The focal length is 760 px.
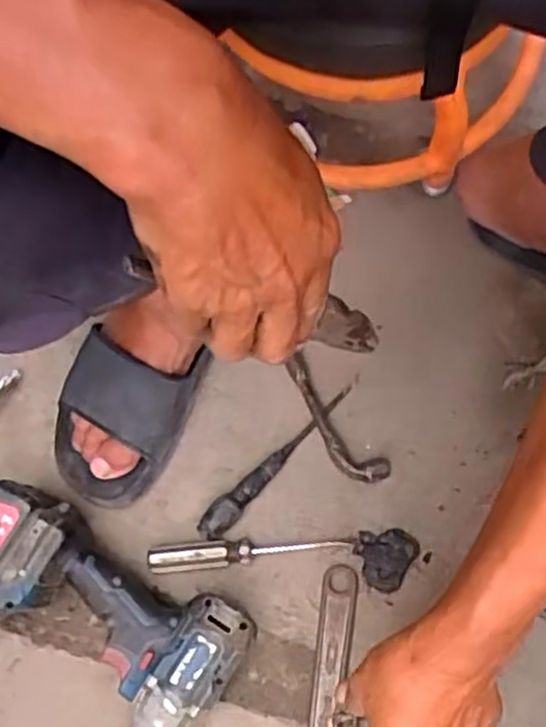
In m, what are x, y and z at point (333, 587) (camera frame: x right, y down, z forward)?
(0.052, 0.195, 0.635)

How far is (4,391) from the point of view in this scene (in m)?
0.707

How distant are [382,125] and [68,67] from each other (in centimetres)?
58.2

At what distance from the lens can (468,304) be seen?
741 millimetres

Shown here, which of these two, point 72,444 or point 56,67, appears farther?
point 72,444

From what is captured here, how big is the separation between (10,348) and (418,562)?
385 millimetres

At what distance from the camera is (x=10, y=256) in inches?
17.60

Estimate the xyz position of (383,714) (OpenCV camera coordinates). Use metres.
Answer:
(0.065, 0.207, 0.422)

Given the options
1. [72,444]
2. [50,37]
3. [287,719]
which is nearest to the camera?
[50,37]

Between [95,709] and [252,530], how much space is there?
200mm

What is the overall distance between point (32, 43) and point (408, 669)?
1.143 feet

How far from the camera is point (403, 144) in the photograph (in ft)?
2.664

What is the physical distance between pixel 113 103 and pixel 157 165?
2.5 cm

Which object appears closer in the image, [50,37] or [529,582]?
[50,37]

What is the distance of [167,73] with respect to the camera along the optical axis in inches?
10.89

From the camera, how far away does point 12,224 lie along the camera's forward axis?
0.438 meters

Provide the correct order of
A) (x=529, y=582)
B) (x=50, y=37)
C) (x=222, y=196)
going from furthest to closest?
(x=529, y=582)
(x=222, y=196)
(x=50, y=37)

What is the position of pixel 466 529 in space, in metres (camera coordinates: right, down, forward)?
(0.172, 0.149, 0.657)

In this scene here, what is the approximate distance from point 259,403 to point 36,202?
12.29 inches

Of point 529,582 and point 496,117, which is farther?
point 496,117

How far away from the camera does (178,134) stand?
0.282m

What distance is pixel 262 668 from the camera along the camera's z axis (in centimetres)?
61.7

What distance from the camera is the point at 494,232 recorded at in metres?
0.745
